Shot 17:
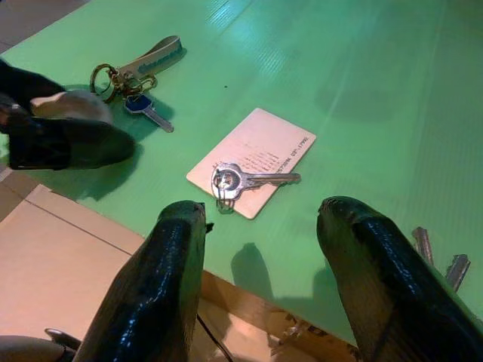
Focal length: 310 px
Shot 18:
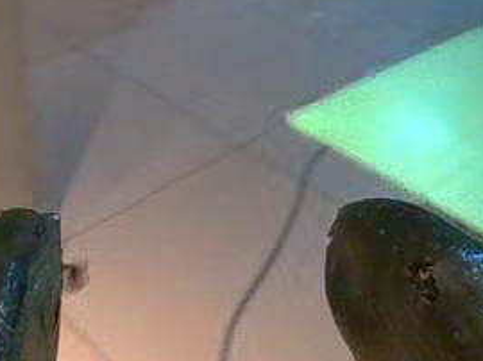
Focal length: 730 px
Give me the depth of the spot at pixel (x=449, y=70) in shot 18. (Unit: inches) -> 24
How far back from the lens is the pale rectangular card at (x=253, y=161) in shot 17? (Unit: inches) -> 7
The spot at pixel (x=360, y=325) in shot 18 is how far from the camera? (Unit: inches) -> 4
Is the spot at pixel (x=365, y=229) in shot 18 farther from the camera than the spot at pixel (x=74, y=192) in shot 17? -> No.
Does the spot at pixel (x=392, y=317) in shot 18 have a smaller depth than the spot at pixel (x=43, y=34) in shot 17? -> Yes.
